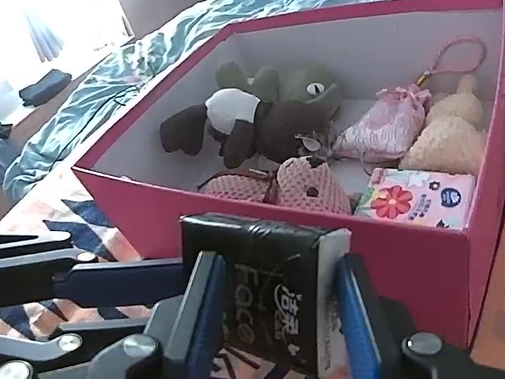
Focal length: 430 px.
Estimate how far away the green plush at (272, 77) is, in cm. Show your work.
Physical size ≈ 11.5 cm
Edges: (222, 64), (341, 95)
Size in the image = sqrt((341 - 222)^2 + (95 - 64)^2) = 123 px
Distance = focal length * physical size / size in the image = 430 * 11.5 / 123 = 40.2 cm
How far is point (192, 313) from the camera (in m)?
0.087
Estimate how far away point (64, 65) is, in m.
2.241
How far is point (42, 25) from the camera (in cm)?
212.3
